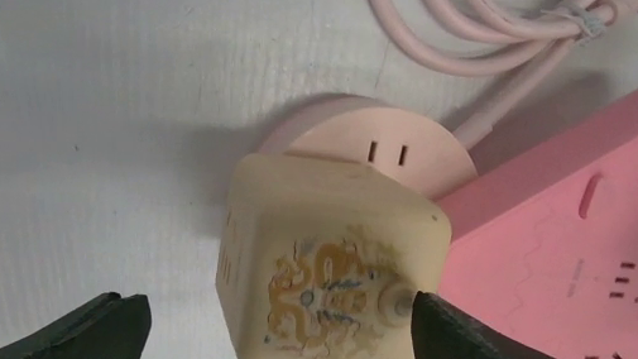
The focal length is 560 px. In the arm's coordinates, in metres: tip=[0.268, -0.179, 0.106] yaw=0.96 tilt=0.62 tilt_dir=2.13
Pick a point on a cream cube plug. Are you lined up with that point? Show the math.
Cream cube plug: at (327, 268)
Where the gripper would land if lowered straight down: (263, 305)
Gap right in the picture ≈ 0.017 m
Gap up in the picture ≈ 0.009 m
Picture right, in the arm's axes = (cos(yaw), sin(yaw)) = (cos(0.96), sin(0.96)) = (0.574, 0.819)
Picture up, in the arm's axes = (-sin(yaw), cos(yaw)) = (-0.819, 0.574)
Move = gap right × picture right + gap up × picture up = 0.017 × (0.574, 0.819) + 0.009 × (-0.819, 0.574) = (0.002, 0.019) m
New position = tip + move = (0.268, -0.179) + (0.002, 0.019) = (0.270, -0.160) m
Distance to move = √(0.002² + 0.019²) = 0.019 m
Lined up (within 0.02 m)? 0.019 < 0.02, so yes
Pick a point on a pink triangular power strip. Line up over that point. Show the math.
Pink triangular power strip: at (607, 247)
Where the gripper would land if lowered straight down: (263, 305)
Gap right in the picture ≈ 0.143 m
Gap up in the picture ≈ -0.006 m, after correcting for the viewing angle (in raw pixels, the point is above the landing spot)
Picture right, in the arm's axes = (cos(yaw), sin(yaw)) = (cos(0.96), sin(0.96)) = (0.574, 0.819)
Picture up, in the arm's axes = (-sin(yaw), cos(yaw)) = (-0.819, 0.574)
Move = gap right × picture right + gap up × picture up = 0.143 × (0.574, 0.819) + (-0.006) × (-0.819, 0.574) = (0.087, 0.114) m
New position = tip + move = (0.268, -0.179) + (0.087, 0.114) = (0.355, -0.065) m
Distance to move = √(0.087² + 0.114²) = 0.143 m
Lined up before moving (within 0.02 m)? 0.143 ≥ 0.02, so no
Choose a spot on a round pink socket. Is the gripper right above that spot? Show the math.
Round pink socket: at (378, 144)
Where the gripper would land if lowered straight down: (263, 305)
Gap right in the picture ≈ 0.061 m
Gap up in the picture ≈ 0.032 m
Picture right, in the arm's axes = (cos(yaw), sin(yaw)) = (cos(0.96), sin(0.96)) = (0.574, 0.819)
Picture up, in the arm's axes = (-sin(yaw), cos(yaw)) = (-0.819, 0.574)
Move = gap right × picture right + gap up × picture up = 0.061 × (0.574, 0.819) + 0.032 × (-0.819, 0.574) = (0.009, 0.068) m
New position = tip + move = (0.268, -0.179) + (0.009, 0.068) = (0.277, -0.111) m
Distance to move = √(0.009² + 0.068²) = 0.069 m
Lined up (within 0.02 m)? 0.069 ≥ 0.02, so no
